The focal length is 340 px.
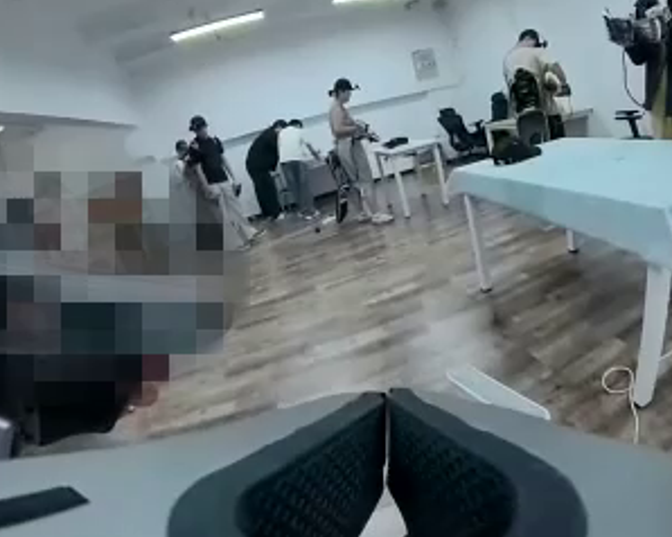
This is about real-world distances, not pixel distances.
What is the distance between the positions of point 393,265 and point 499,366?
137.6 cm

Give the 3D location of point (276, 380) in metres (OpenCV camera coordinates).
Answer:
(-0.314, 0.578, 1.768)

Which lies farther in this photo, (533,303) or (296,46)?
(296,46)

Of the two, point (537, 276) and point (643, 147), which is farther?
point (537, 276)

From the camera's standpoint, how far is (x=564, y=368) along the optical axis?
1.184 metres

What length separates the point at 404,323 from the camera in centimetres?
187.1

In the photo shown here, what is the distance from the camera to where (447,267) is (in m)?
2.299

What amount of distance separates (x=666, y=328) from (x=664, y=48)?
4.250 feet

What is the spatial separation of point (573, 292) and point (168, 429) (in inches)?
86.78

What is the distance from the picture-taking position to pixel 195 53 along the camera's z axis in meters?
4.660

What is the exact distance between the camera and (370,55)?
4.974 m

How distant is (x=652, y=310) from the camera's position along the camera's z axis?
74.2 centimetres

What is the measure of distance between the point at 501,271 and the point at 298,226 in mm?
3014

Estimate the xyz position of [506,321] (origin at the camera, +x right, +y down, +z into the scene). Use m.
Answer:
(0.844, 0.284, 1.582)

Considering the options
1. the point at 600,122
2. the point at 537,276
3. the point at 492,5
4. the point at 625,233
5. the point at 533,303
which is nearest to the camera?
the point at 625,233

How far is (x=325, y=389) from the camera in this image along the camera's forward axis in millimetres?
1598

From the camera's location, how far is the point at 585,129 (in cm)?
313.7

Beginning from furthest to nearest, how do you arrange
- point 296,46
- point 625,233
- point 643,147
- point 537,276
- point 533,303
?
point 296,46 → point 537,276 → point 533,303 → point 643,147 → point 625,233

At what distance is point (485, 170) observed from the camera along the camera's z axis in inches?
57.23

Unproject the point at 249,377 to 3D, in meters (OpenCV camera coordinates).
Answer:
(-0.476, 0.595, 1.851)

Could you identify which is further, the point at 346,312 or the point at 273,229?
the point at 273,229

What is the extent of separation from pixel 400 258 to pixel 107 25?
469.8 centimetres

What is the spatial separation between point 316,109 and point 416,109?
1.721 meters
